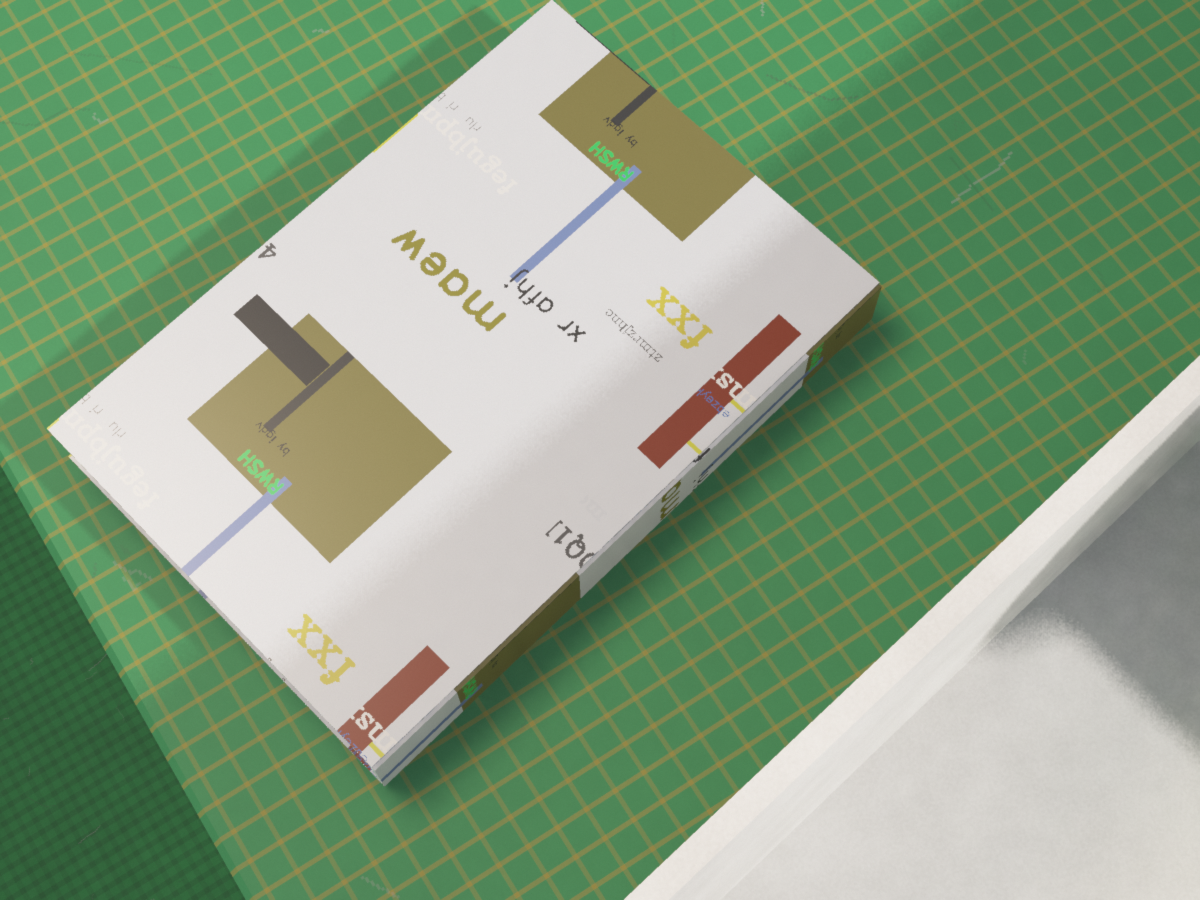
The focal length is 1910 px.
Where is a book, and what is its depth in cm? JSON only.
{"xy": [466, 383], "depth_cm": 48.6}
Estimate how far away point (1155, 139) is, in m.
0.533
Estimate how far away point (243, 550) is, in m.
0.471
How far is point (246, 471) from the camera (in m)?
0.478
